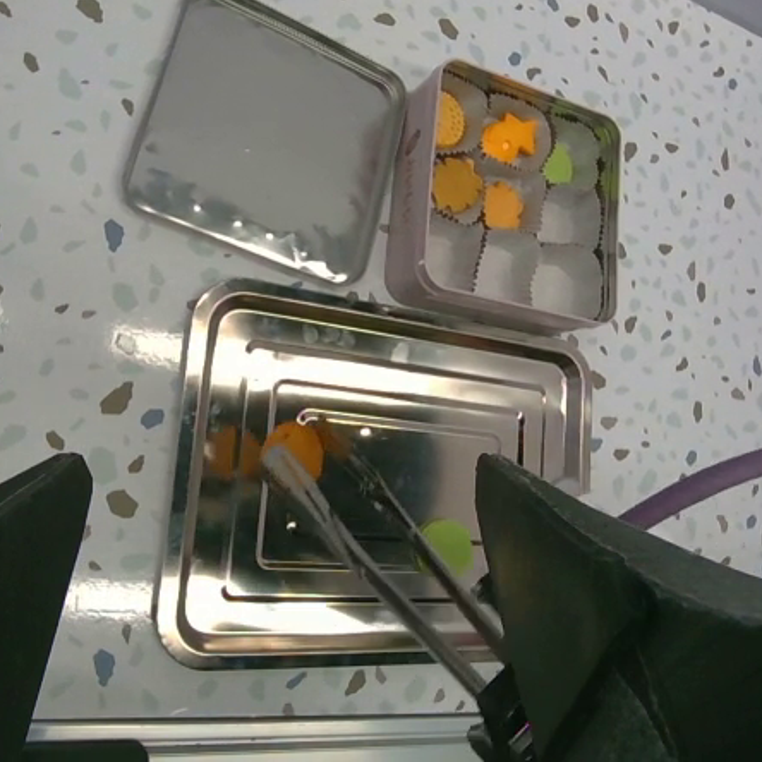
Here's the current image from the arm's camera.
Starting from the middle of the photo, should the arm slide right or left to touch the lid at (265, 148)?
Left.
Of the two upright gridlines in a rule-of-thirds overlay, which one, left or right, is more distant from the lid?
Right.
